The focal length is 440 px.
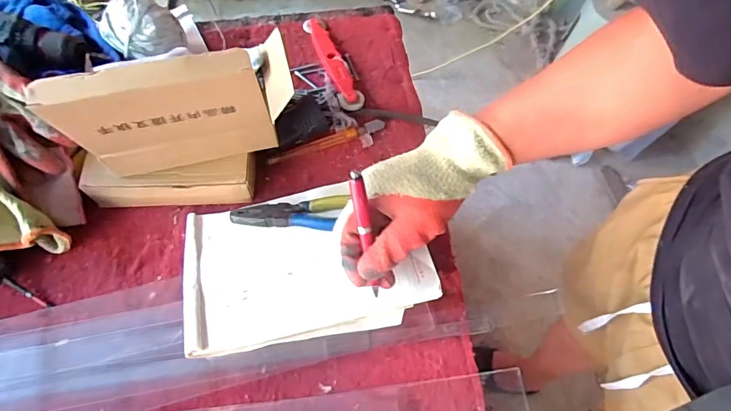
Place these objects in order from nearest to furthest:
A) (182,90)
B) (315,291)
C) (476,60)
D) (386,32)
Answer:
(182,90), (315,291), (386,32), (476,60)

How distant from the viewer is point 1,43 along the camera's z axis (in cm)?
53.1

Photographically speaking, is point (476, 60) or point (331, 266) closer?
point (331, 266)

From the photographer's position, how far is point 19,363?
1.447ft

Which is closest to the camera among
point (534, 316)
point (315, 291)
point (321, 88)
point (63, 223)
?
point (315, 291)

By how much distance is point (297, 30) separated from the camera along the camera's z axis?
0.67 m

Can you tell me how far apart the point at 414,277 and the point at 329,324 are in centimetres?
10.1

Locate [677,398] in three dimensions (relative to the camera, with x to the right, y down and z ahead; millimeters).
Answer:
(350, 216, 491)

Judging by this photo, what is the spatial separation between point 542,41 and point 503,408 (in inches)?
56.63

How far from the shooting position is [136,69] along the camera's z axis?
1.184 feet

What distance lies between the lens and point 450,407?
430mm

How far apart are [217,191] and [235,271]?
10.3cm

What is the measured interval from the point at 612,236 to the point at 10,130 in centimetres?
74.6

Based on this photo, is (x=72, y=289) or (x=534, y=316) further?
(x=534, y=316)

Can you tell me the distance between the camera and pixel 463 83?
5.924 feet

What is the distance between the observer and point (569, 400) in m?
1.21

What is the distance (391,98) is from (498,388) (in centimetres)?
90.6

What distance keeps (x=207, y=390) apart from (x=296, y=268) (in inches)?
5.81

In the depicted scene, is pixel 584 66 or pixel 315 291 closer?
pixel 584 66

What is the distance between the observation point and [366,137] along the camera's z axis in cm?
57.4

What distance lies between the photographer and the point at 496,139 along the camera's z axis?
1.325ft

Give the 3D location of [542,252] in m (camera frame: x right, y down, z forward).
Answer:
(0.566, 0.151, 1.398)

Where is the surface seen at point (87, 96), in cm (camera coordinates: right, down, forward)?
(-22.9, -9.0, 36.1)
